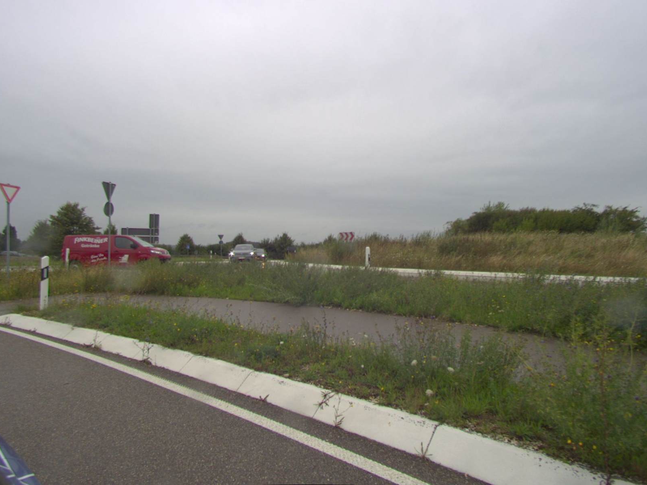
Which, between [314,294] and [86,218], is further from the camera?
[86,218]

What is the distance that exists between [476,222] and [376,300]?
100 feet

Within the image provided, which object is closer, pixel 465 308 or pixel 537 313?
pixel 537 313

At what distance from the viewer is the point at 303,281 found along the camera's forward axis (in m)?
9.12

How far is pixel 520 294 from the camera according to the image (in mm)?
7148

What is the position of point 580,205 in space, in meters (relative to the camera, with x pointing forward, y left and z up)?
(34.20, -21.34, 2.95)

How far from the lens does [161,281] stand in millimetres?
11311

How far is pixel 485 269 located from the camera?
61.0ft

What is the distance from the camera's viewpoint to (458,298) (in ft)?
24.0

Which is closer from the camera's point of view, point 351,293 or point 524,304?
point 524,304

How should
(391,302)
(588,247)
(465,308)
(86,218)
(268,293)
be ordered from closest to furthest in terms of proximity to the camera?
(465,308) → (391,302) → (268,293) → (588,247) → (86,218)

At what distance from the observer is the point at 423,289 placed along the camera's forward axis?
820 centimetres

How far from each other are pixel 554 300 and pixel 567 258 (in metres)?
16.3

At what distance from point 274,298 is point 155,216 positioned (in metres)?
19.3

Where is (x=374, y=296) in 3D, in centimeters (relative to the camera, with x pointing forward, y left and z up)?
(828, -104, -109)

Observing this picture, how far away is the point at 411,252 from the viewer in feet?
77.1

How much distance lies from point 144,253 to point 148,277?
335 inches

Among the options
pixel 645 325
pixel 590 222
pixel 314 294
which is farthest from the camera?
pixel 590 222

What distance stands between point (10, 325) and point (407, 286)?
7736 mm

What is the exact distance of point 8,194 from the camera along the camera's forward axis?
11.3 meters

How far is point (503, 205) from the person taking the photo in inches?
1706

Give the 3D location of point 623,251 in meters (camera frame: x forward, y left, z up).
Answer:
(19.28, -14.04, -0.40)

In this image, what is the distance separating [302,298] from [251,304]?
1.27 m
